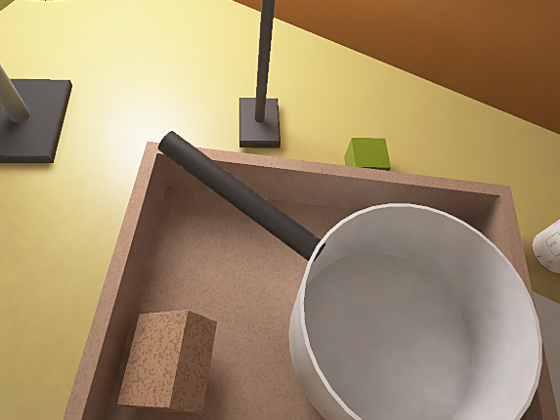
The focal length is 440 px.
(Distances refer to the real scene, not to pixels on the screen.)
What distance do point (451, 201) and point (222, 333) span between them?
28.9 centimetres

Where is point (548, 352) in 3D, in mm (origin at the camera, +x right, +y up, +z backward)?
(287, -151, -485)

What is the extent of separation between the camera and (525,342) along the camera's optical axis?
1.262ft

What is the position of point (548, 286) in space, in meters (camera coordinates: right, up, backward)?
(0.311, -0.088, -0.521)

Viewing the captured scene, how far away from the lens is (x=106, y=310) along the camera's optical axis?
391 millimetres

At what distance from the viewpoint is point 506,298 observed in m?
0.410

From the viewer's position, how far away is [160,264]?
48.8cm

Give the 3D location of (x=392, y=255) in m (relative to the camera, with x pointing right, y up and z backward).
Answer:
(0.129, -0.051, -0.511)

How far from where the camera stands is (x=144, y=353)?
0.405m

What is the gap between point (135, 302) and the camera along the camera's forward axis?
0.465 metres

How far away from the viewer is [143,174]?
1.489ft

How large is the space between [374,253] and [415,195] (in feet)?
0.263

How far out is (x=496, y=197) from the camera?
0.485 meters

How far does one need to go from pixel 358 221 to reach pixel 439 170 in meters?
0.220

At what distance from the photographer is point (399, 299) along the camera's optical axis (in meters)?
0.489
